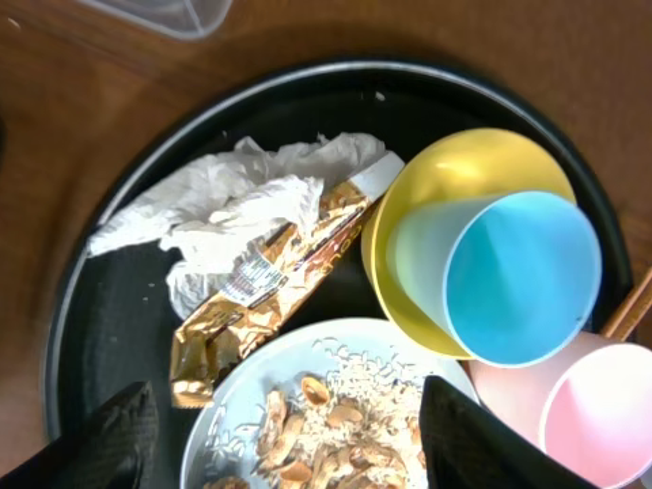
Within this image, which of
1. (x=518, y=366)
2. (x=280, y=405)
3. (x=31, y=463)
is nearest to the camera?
(x=31, y=463)

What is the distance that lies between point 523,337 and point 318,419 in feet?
0.416

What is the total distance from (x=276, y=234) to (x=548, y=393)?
0.485 feet

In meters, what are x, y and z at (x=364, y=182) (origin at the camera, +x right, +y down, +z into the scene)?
(0.018, -0.030, 0.216)

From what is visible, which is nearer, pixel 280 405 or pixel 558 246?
pixel 558 246

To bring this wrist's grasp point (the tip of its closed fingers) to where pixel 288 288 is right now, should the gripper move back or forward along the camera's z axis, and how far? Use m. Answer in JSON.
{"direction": "forward", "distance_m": 0.131}

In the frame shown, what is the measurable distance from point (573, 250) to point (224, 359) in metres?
0.178

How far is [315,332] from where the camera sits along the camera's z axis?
0.262 m

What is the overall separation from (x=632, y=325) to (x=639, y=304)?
15 millimetres

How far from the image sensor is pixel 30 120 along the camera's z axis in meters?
0.211

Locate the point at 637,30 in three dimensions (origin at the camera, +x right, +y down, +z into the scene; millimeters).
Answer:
(209, -144, 312)

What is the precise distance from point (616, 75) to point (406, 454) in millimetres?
289

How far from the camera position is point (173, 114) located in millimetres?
232

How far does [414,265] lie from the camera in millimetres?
208

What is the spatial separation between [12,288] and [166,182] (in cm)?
10.1

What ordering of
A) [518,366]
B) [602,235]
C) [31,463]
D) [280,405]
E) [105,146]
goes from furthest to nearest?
[602,235] → [280,405] → [105,146] → [518,366] → [31,463]

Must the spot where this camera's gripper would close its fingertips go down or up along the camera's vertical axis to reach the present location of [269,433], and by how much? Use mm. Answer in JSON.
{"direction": "down", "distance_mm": 79}

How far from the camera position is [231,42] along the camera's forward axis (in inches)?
9.29

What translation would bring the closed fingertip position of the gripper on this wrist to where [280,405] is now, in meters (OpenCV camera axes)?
(-0.019, 0.061, 0.165)

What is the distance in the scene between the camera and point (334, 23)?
252 mm

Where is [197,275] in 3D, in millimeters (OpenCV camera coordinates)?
(-68, 16, 228)

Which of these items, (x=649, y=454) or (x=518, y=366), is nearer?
(x=518, y=366)

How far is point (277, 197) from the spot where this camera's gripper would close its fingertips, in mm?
123

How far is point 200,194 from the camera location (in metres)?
0.211

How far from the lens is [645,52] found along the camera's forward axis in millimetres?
316

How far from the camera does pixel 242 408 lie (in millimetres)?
256

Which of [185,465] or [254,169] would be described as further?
[185,465]
